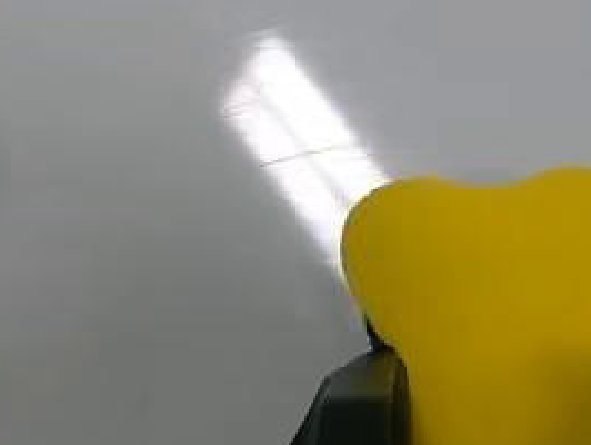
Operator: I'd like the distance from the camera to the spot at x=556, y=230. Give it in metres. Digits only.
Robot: 0.097
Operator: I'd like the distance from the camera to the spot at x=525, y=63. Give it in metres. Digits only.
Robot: 0.136
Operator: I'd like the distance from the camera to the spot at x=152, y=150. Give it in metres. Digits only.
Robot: 0.137
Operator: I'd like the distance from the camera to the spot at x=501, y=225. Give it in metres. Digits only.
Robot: 0.098
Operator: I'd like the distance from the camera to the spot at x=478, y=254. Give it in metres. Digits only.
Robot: 0.098
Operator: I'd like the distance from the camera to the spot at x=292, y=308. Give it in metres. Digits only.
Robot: 0.124
